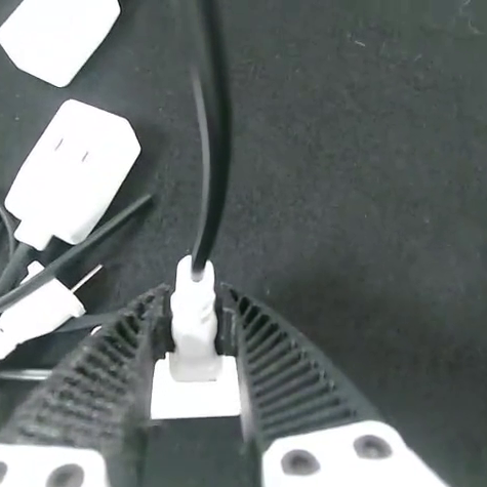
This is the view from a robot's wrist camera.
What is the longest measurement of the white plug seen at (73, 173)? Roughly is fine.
0.05 metres

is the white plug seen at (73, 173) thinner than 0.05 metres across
yes

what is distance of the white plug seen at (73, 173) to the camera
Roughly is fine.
0.17 metres

